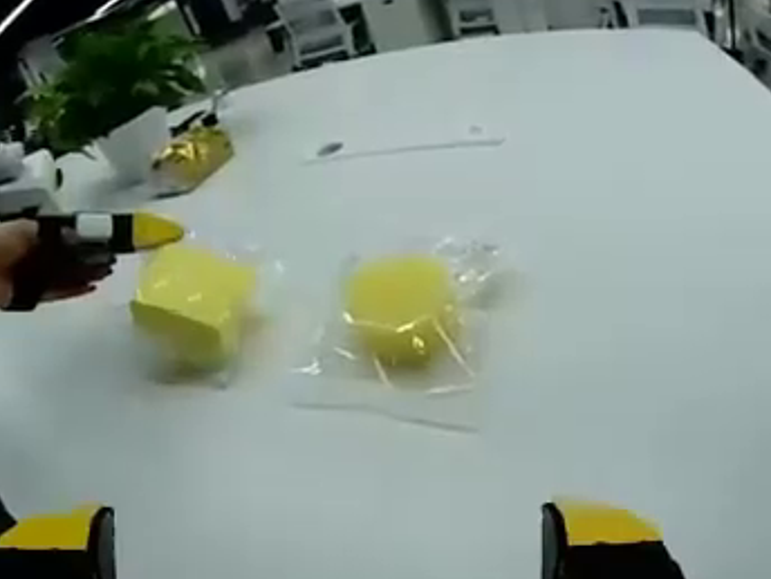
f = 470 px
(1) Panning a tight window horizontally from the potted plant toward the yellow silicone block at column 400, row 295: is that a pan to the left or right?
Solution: Right
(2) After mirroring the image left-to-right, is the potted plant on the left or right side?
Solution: Right
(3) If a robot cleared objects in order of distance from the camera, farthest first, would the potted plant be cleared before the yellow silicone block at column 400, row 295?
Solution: Yes
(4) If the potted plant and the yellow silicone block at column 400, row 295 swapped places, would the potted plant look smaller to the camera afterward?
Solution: No
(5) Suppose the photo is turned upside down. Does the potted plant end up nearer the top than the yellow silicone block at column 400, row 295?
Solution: No
